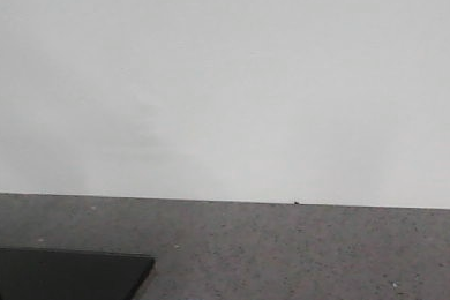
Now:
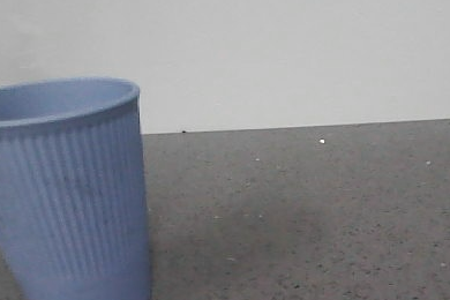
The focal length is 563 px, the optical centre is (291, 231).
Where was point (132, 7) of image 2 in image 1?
[250, 82]
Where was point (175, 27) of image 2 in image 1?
[294, 104]
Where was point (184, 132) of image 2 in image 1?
[296, 203]
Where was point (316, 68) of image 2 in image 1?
[446, 152]
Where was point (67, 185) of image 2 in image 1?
out of view
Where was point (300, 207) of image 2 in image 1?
out of view
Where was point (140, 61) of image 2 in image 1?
[255, 134]
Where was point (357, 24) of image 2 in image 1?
out of view
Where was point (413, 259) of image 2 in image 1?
out of view
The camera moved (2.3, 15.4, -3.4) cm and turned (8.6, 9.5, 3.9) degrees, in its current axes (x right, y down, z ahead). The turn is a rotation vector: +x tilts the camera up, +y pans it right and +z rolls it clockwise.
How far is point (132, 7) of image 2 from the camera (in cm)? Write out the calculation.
Same point in image 1: (250, 82)
Lens distortion: small
Without the rotation = (250, 82) rotated by (-8.6, -9.5, -3.9) degrees = (149, 173)
Shift in y = 173 - 7 = 166 px
Pixels from centre = 173 - 231 = -58 px
Depth = (focal length × move down - pixels from centre × move ahead) / shift = (563 × 15.4 - (-58) × (-3.4)) / 166 = (8670.2 - 197.2) / 166 = 8473 / 166 = 51.0 cm
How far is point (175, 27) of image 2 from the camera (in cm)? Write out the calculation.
Same point in image 1: (294, 104)
Lens distortion: small
Without the rotation = (294, 104) rotated by (-8.6, -9.5, -3.9) degrees = (195, 193)
Shift in y = 193 - 27 = 166 px
Pixels from centre = 193 - 231 = -38 px
Depth = (focal length × move down - pixels from centre × move ahead) / shift = (563 × 15.4 - (-38) × (-3.4)) / 166 = (8670.2 - 129.2) / 166 = 8541 / 166 = 51.5 cm
